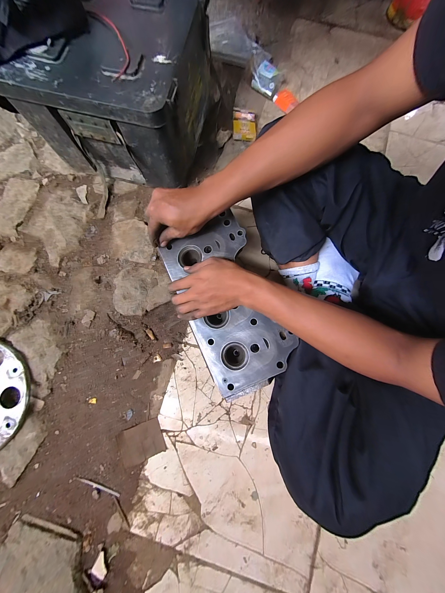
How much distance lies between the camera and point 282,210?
388 mm

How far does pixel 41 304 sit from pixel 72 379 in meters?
0.208

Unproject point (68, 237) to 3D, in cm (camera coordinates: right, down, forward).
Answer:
(-42.4, -16.3, 54.4)

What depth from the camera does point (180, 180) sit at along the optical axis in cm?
56.6

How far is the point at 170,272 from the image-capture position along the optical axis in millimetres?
405

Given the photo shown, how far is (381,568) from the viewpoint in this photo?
395mm

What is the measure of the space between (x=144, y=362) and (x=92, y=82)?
0.583m

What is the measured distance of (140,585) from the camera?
39.4 centimetres

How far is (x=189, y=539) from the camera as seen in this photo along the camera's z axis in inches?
16.29

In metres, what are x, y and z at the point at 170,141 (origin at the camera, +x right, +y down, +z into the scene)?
(-0.115, -0.347, 0.442)

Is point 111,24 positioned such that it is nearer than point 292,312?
No

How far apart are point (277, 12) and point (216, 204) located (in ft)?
3.413

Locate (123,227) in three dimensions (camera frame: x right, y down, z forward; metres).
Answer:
(-0.275, -0.191, 0.552)

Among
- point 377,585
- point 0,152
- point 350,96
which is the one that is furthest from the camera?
point 0,152

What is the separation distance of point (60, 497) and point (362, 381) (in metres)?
0.646

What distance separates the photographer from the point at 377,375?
27.8 cm

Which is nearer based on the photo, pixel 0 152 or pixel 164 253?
pixel 164 253

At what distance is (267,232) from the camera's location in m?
0.426

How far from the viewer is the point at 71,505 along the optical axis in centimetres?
42.2

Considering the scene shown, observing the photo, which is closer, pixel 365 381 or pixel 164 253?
pixel 365 381

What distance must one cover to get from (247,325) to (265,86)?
30.39 inches

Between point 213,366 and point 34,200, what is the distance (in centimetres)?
69.2

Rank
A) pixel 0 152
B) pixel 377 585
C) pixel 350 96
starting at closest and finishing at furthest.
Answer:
pixel 350 96
pixel 377 585
pixel 0 152
